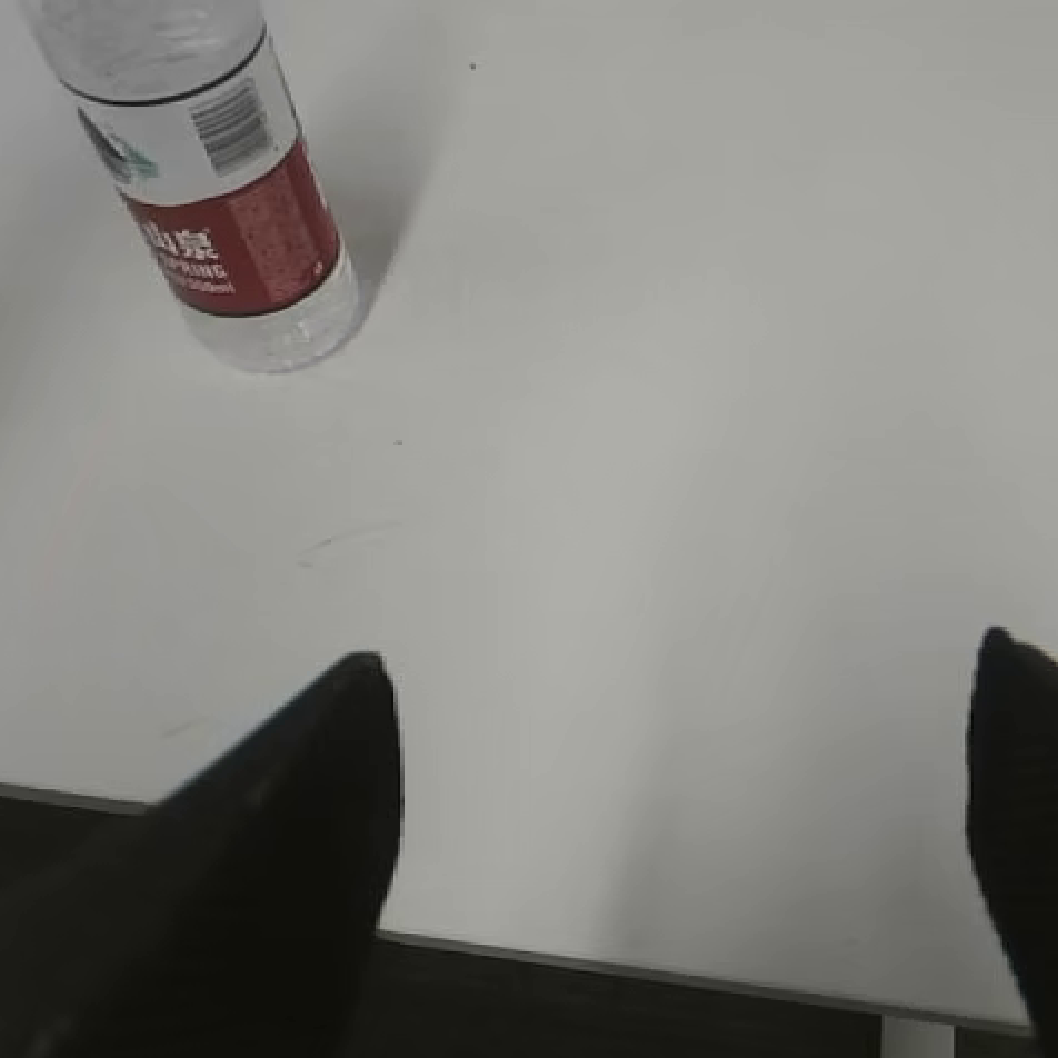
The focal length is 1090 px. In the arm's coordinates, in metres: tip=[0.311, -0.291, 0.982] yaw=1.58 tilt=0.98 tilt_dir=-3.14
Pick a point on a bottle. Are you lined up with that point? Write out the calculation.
Bottle: pixel (178, 87)
Going straight down, the gripper lands at: (663, 1002)
Offset right in the image ≈ -0.139 m
Offset up in the image ≈ 0.224 m
Image right, in the arm's axes = (cos(yaw), sin(yaw)) = (cos(1.58), sin(1.58)) = (-0.009, 1.000)
Image up, in the arm's axes = (-sin(yaw), cos(yaw)) = (-1.000, -0.009)
Move = offset right × image right + offset up × image up = -0.139 × (-0.009, 1.000) + 0.224 × (-1.000, -0.009) = (-0.223, -0.141) m
Goal = tip + move = (0.311, -0.291) + (-0.223, -0.141) = (0.088, -0.432) m
Length of the move = √((-0.223)² + (-0.141)²) = 0.264 m
Lined up (within 0.02 m)? 0.264 ≥ 0.02, so no
